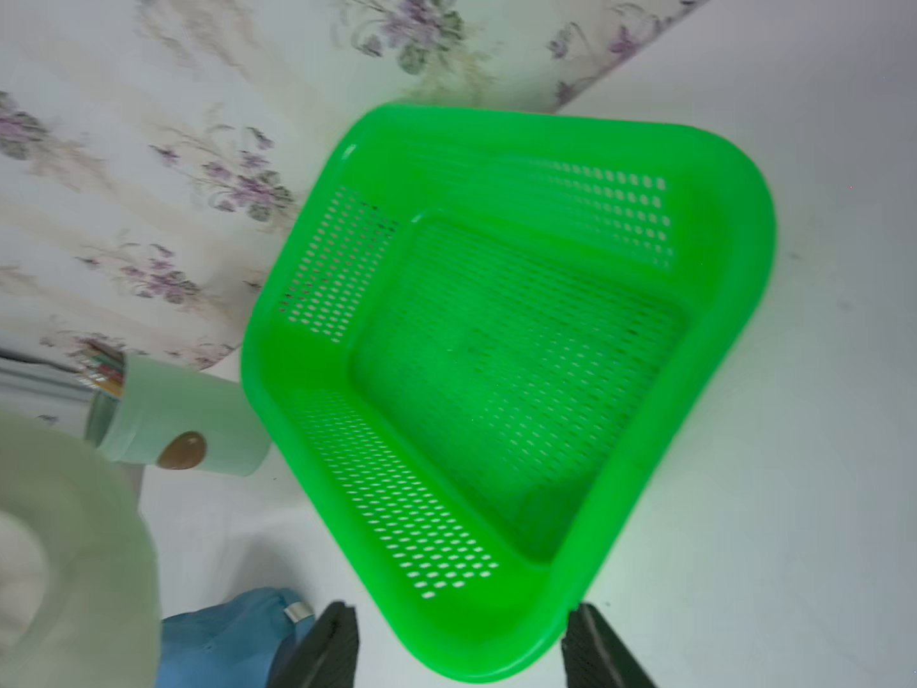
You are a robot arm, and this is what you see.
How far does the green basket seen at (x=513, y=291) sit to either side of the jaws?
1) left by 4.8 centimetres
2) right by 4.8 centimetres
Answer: 2
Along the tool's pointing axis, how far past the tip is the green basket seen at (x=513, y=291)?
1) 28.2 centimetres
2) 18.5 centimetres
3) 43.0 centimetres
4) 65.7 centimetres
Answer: 1
